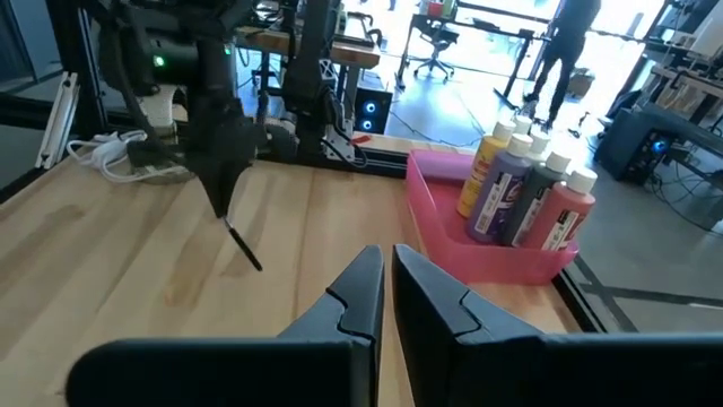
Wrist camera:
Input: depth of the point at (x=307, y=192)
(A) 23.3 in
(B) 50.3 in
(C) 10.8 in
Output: A
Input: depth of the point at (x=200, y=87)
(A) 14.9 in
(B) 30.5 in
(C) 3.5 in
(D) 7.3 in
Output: A
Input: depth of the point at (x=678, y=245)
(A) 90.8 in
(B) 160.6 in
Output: A
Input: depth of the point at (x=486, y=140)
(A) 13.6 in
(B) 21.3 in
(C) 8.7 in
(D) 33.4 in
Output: B
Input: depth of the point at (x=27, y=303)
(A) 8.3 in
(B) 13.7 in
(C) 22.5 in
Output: B
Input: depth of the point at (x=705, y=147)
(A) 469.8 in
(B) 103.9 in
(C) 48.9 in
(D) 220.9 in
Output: B
